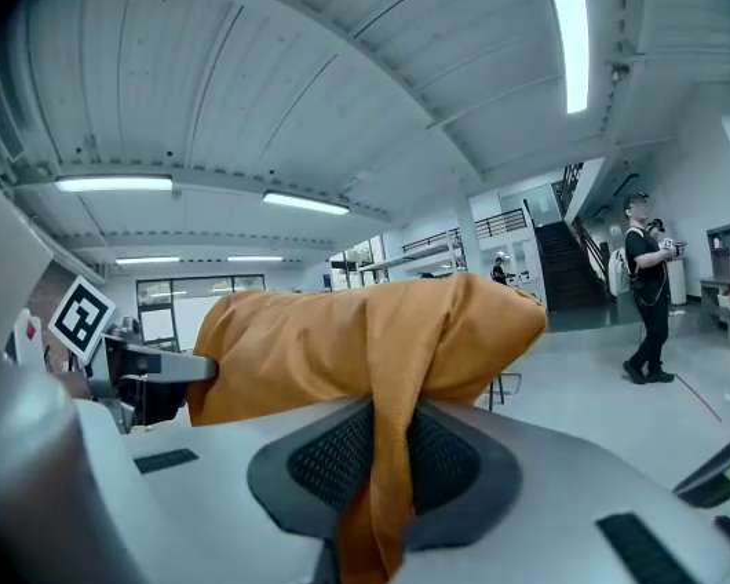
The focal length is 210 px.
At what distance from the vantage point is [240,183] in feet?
7.092

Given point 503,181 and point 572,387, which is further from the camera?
point 503,181

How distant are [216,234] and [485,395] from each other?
4.889m

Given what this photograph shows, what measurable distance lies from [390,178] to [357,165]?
1.889 ft

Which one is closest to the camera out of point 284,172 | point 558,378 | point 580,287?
point 558,378

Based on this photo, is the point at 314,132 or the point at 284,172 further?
the point at 284,172

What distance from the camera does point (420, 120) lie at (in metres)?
1.486

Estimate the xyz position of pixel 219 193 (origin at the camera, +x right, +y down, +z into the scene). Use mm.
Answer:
(-1962, -1286, 2381)

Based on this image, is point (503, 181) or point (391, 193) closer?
point (503, 181)

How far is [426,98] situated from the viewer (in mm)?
1399

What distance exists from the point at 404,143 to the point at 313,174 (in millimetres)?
1181

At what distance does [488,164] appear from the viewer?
239.9 centimetres

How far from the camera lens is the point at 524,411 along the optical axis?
1.356 m

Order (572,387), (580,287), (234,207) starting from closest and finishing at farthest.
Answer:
1. (572,387)
2. (234,207)
3. (580,287)

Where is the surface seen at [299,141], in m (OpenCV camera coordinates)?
(-0.704, -1.526, 1.834)

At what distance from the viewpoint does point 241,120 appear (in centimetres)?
142.0

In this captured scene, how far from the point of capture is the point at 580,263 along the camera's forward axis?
3688 millimetres

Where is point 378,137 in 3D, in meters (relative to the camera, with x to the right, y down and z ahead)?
(0.100, -1.652, 1.912)

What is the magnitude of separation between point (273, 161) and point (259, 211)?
1225 mm

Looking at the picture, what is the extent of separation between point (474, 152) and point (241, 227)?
3957 mm

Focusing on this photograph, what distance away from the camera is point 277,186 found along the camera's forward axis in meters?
2.491

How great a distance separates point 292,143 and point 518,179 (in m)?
3.030

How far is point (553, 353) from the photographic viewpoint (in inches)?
84.59
